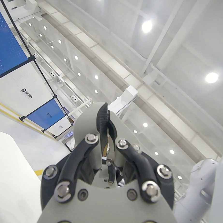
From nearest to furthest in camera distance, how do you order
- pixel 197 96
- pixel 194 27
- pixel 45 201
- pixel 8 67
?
pixel 45 201 → pixel 8 67 → pixel 194 27 → pixel 197 96

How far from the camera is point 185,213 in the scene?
13.79 inches

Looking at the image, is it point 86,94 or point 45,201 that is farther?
point 86,94

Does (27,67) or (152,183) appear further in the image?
(27,67)

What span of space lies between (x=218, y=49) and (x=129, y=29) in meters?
3.091

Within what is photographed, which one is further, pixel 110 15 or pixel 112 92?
pixel 112 92

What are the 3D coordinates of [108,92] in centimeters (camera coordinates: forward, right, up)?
(663.5, -18.1, 106.1)

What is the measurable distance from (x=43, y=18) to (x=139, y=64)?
642.0cm

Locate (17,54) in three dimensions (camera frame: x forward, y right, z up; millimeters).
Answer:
(1650, -1405, 852)

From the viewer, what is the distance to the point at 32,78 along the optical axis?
2199 mm

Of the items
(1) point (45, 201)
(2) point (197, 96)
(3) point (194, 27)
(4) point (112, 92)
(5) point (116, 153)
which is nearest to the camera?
(1) point (45, 201)

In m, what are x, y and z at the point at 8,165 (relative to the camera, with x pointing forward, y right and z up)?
(0.395, -0.378, -0.198)

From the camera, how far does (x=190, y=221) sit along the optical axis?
0.335 meters

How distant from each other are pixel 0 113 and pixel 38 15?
296.30 inches

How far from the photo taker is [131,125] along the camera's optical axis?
6768mm

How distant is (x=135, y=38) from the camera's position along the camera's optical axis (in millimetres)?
4536

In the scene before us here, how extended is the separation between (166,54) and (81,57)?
449.7cm

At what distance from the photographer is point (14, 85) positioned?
205.7 centimetres

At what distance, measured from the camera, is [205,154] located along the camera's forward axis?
4.392 meters

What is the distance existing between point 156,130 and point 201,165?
5614mm

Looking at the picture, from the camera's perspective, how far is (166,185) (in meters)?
0.071

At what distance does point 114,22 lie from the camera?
471.4 centimetres

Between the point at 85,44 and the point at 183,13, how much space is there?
4.412 metres
